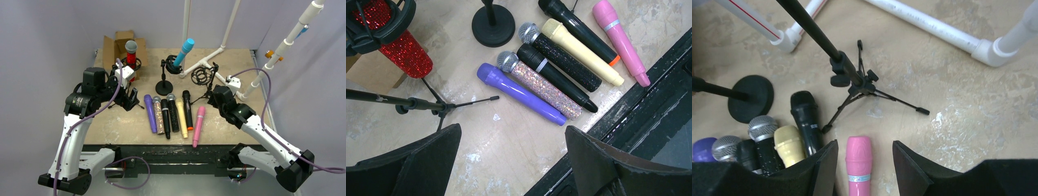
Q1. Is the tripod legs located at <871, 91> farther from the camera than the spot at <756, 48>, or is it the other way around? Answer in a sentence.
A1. The spot at <756, 48> is further.

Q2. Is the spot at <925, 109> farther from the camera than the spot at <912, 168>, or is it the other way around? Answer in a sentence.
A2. The spot at <925, 109> is further.

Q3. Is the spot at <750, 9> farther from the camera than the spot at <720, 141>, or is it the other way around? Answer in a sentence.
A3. The spot at <720, 141> is further.

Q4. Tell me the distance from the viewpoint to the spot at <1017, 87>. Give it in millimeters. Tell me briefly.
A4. Around 285 mm.

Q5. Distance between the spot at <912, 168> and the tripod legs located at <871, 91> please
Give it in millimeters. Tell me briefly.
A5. Around 214 mm.

